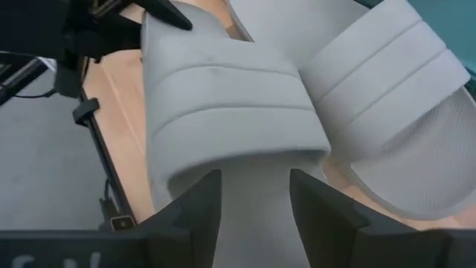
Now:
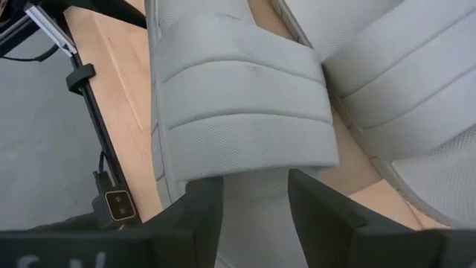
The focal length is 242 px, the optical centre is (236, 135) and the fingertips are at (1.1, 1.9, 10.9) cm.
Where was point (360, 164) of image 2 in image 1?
[331, 171]
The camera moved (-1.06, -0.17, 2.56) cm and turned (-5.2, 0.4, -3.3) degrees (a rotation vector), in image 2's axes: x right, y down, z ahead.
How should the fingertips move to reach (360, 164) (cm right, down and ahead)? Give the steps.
Match in image 1: (331, 171)
Lens distortion: small
With the camera's turn undone = (331, 171) rotated by (5.2, -0.4, 3.3) degrees = (327, 154)
Disparity in x = 327 - 360 = -33 px
Pixels from centre = 327 - 236 = 91 px
Depth = (focal length * move right - pixels from centre * move ahead) / disparity = (242 * (-1.06) - 91 * 2.56) / (-33) = (-256.52 - 232.96) / (-33) = -489.48 / (-33) = 14.8 cm
Right of the camera = (x - centre x) * depth / focal length = (360 - 236) * 14.8 / 242 = 7.6 cm
Down from the camera = (y - centre y) * depth / focal length = (164 - 135) * 14.8 / 242 = 1.8 cm
From the fingertips = (right, down, depth) - fingertips = (7.6, 1.8, 14.8) - (1.1, 1.9, 10.9) = (6.5, -0.1, 3.9) cm
Between the fingers? no
